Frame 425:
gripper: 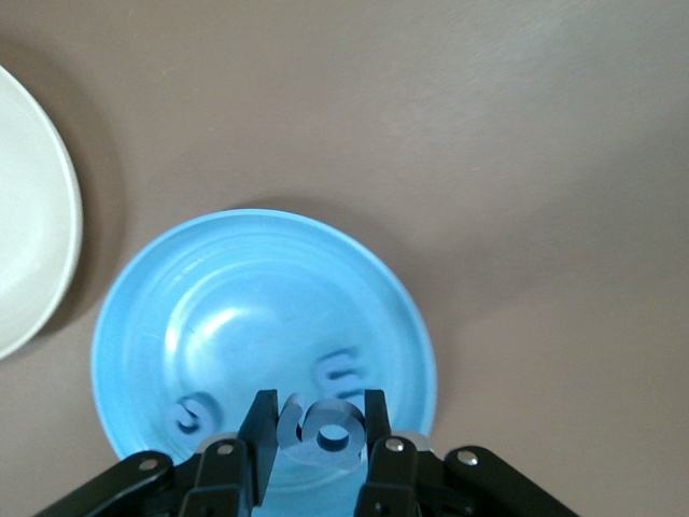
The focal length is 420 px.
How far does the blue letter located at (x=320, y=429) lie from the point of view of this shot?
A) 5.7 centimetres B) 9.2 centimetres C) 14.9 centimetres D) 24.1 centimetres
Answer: C
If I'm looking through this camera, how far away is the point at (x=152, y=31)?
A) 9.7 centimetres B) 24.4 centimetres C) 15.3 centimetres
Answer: B
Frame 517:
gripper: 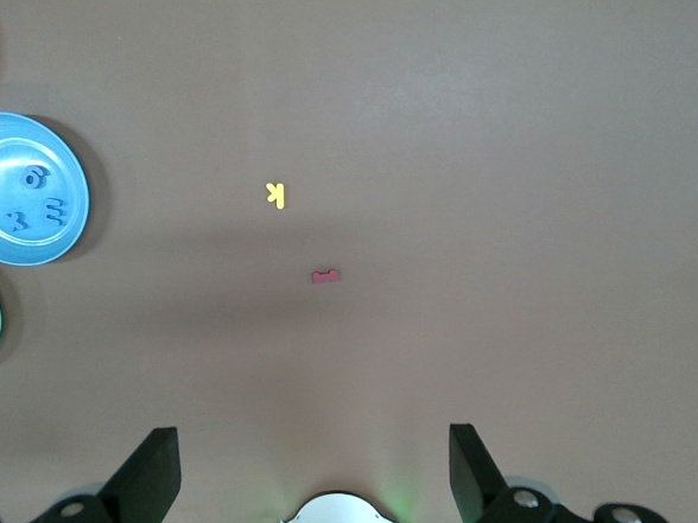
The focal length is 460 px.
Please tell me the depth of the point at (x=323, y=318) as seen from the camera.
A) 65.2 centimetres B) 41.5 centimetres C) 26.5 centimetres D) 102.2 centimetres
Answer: A
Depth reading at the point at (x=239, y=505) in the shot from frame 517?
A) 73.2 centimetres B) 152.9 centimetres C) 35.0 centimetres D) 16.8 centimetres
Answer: A
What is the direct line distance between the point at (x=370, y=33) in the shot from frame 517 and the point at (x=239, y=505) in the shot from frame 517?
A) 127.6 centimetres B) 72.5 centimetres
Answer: B
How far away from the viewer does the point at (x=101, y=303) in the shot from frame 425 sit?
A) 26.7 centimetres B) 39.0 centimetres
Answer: A
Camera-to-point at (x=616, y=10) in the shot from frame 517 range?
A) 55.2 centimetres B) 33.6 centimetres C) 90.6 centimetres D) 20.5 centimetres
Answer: A
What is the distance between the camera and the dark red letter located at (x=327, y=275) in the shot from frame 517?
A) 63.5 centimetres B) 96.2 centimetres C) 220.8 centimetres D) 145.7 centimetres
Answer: A
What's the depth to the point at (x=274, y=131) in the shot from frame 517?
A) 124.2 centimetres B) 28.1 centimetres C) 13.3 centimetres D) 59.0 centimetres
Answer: D
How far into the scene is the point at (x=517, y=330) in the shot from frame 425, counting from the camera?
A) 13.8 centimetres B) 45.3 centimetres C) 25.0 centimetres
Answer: C
